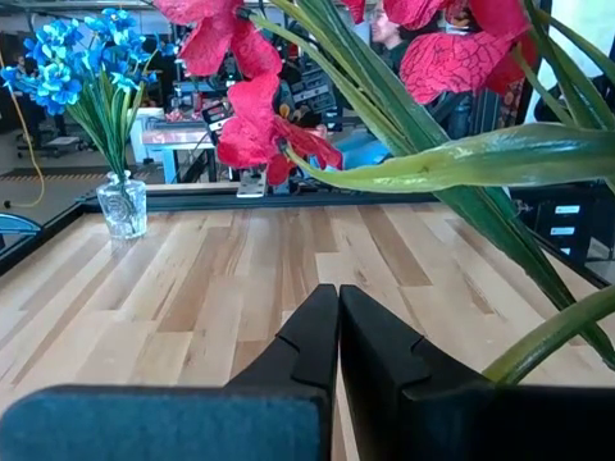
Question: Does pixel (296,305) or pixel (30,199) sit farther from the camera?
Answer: Pixel (30,199)

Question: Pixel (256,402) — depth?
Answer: 3.4 cm

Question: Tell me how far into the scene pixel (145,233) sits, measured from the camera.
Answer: 65.6 cm

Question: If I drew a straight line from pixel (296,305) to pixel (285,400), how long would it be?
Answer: 42.6 cm

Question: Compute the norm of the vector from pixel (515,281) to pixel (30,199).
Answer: 405.6 cm

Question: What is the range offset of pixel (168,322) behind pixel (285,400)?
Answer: 39.1 cm

